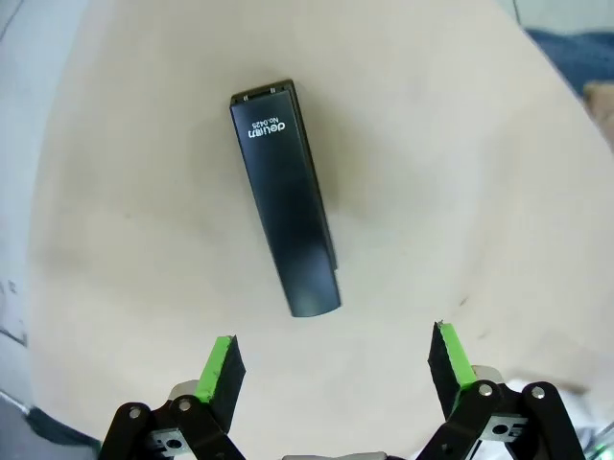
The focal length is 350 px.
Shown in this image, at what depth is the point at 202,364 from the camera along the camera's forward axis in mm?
272

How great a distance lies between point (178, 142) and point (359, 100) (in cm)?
10.2

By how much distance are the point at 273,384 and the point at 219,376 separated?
7.81 inches

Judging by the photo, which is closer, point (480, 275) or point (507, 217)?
point (507, 217)

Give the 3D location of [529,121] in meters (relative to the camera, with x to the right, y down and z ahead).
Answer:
(0.138, -0.082, 0.183)

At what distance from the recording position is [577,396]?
0.404m

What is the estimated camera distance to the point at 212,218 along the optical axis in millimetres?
204

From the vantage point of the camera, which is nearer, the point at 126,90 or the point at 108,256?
the point at 126,90

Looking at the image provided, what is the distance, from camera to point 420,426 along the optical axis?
365 millimetres

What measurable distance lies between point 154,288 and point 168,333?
45mm

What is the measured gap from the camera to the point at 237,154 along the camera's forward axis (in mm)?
185

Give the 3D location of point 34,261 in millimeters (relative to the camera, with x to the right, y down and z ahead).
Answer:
(-216, 10, 207)

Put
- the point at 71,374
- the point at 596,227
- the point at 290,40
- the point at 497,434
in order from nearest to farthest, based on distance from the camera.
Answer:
1. the point at 497,434
2. the point at 290,40
3. the point at 596,227
4. the point at 71,374

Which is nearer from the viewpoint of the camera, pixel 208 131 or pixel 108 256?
pixel 208 131

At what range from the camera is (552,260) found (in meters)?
0.245

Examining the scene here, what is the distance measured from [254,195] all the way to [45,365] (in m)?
0.313

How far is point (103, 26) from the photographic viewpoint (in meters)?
0.136

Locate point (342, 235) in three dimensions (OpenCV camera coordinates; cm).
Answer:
(1.8, -0.8, 21.7)

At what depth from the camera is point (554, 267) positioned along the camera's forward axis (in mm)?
251

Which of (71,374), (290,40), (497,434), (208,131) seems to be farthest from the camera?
(71,374)

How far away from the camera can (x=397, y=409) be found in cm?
33.4

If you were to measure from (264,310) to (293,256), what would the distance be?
9.1cm

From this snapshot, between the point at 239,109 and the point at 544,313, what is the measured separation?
317 mm
